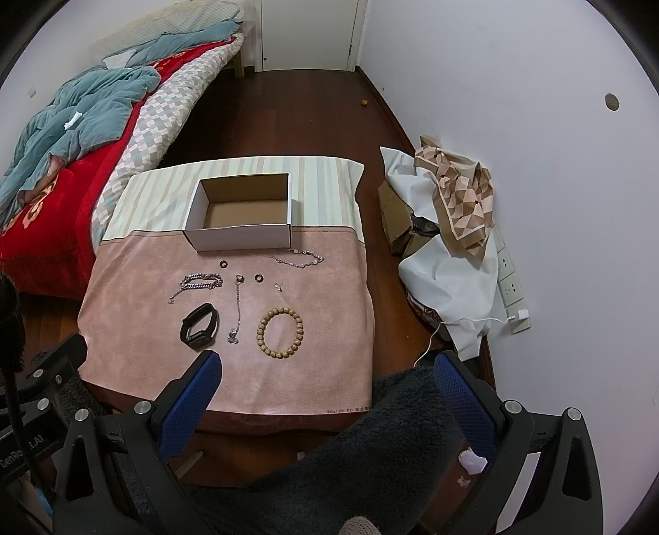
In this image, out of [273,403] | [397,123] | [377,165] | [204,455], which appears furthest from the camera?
[397,123]

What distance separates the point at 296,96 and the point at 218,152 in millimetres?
792

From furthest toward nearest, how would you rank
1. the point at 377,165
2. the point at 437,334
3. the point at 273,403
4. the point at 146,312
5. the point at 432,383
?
the point at 377,165, the point at 437,334, the point at 146,312, the point at 273,403, the point at 432,383

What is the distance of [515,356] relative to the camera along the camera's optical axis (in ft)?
2.065

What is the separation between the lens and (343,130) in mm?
1319

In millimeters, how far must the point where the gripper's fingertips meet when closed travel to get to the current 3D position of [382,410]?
224

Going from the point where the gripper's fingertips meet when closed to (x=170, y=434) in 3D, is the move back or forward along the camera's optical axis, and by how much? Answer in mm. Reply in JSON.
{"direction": "back", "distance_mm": 71}

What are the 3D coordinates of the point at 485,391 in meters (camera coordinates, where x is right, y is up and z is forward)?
(0.056, -0.040, 0.071)

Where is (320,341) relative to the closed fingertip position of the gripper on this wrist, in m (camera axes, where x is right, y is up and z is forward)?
(-0.011, -0.058, 0.253)

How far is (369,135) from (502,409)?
1.565 m

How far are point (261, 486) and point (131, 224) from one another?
1.862 feet

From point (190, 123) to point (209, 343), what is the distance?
1638 mm

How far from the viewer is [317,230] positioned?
464mm

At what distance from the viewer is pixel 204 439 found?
2.098 feet

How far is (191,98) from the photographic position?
72.0 centimetres

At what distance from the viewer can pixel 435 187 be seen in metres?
0.851

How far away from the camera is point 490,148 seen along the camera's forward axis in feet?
2.115

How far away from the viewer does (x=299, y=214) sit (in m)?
0.475

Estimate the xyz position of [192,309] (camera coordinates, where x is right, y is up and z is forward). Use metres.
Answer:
(-0.225, -0.050, 0.380)

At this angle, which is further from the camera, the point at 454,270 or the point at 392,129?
the point at 392,129

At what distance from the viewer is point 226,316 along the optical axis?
0.382 metres

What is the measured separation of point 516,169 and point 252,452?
120.3 centimetres

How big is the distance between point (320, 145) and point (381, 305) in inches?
36.18

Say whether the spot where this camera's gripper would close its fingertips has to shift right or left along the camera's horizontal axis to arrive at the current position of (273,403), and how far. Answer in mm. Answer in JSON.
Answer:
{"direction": "left", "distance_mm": 80}

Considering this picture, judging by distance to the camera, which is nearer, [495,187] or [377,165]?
[495,187]

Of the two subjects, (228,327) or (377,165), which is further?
(377,165)

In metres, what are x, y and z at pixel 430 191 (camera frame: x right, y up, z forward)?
(0.382, 0.328, 0.850)
